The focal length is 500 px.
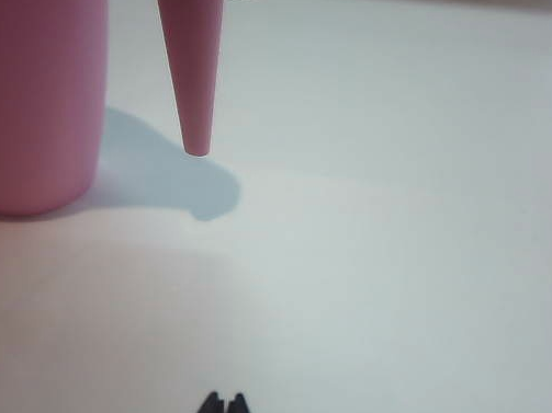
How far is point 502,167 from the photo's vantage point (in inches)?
13.91

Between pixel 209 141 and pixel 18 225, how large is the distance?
120mm

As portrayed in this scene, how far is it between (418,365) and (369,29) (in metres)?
0.409

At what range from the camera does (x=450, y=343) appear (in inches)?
9.31

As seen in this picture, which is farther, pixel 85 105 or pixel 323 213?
pixel 323 213

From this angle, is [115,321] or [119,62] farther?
[119,62]

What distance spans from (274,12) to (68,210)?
0.366 m

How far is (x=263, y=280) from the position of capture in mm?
260

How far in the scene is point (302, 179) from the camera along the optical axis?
32.9cm

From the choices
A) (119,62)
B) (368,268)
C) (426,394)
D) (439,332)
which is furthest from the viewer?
(119,62)

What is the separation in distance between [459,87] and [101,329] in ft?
1.186

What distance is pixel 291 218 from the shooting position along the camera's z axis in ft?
0.979

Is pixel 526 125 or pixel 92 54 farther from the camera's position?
pixel 526 125

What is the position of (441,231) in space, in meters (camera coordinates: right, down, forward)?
(0.099, 0.015, 0.297)

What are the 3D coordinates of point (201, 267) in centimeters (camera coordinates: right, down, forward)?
(-4.0, 3.3, 26.4)

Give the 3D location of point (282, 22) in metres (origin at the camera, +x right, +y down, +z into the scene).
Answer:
(0.007, -0.196, 0.539)

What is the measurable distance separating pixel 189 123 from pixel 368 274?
0.122 meters

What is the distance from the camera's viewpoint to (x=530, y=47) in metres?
0.523

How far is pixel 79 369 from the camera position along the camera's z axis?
0.706 ft

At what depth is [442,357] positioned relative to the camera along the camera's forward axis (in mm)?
230

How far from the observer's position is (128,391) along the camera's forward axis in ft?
0.683

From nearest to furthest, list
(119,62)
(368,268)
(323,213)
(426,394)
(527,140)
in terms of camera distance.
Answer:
(426,394), (368,268), (323,213), (527,140), (119,62)

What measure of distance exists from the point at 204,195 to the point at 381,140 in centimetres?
14.3
